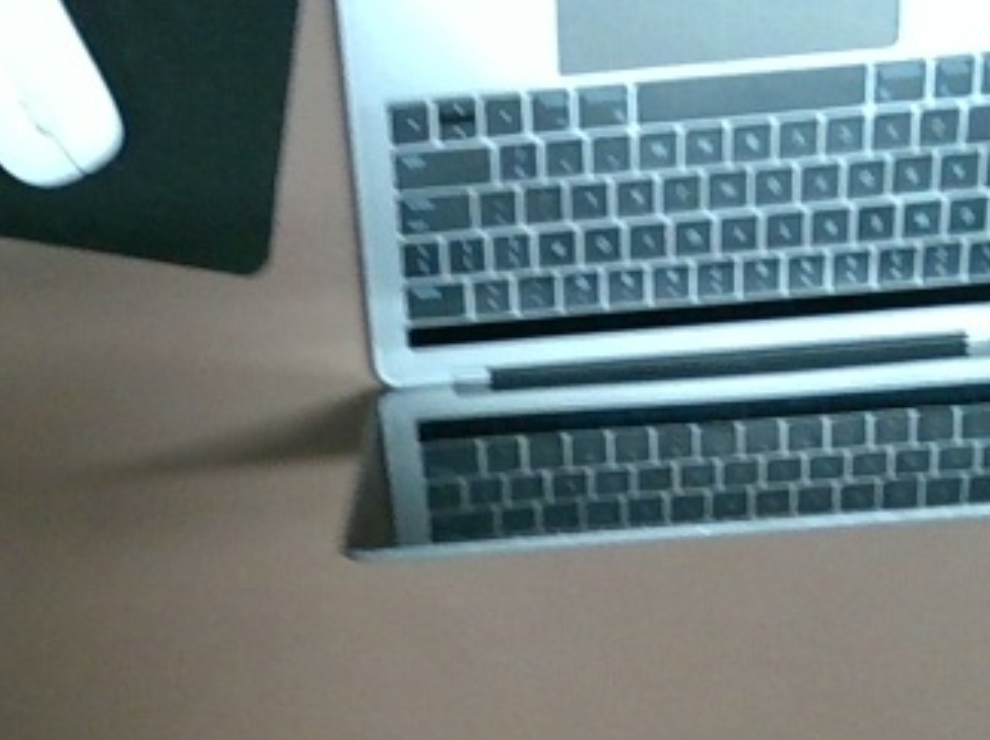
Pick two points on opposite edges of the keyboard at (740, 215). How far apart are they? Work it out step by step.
Real span ≈ 9.7 cm
Opposite edges: (730, 77), (748, 314)
Apparent span = √((748 − 730)² + (314 − 77)²) = 238 px
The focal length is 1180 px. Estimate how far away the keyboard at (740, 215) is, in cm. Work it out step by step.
Depth = focal length × real span ÷ apparent span = 1180 × 9.7 ÷ 238 = 48.1 cm
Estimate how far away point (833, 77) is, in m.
0.46
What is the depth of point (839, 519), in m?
0.33
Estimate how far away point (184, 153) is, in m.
0.48
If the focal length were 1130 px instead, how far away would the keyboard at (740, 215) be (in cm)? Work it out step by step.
Depth = focal length × real span ÷ apparent span = 1130 × 9.7 ÷ 238 = 46.1 cm
